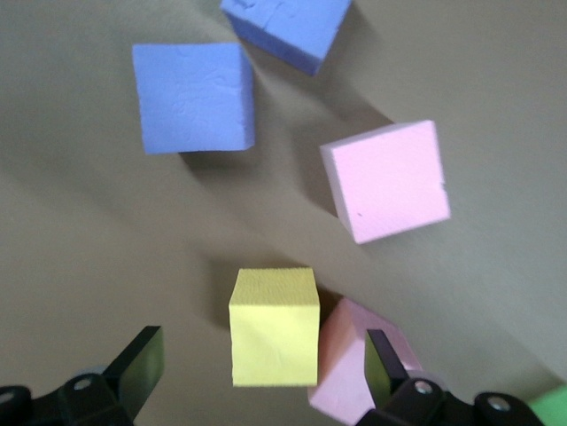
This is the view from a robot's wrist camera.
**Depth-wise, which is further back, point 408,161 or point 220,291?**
Looking at point 408,161 and point 220,291, the one further back is point 220,291.

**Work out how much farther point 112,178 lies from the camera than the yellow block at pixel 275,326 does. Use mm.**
Point 112,178 is more remote from the camera than the yellow block at pixel 275,326 by 35 millimeters.

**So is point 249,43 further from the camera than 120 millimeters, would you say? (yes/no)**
yes

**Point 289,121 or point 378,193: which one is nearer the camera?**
Of point 289,121 and point 378,193, the shallower in depth is point 378,193.

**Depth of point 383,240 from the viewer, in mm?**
The photo places point 383,240 at a depth of 277 millimeters.

